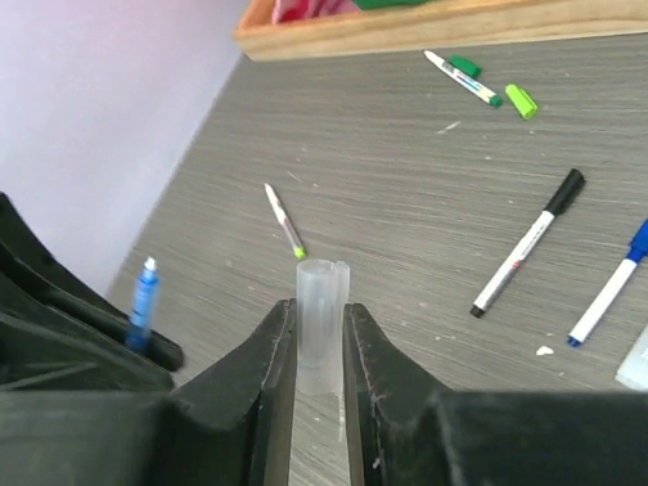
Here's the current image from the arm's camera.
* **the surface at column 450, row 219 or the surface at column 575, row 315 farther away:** the surface at column 450, row 219
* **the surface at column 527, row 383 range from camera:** 355 mm
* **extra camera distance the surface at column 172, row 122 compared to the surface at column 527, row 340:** 440 mm
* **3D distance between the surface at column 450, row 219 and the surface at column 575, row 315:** 138 mm
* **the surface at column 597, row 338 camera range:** 342 mm
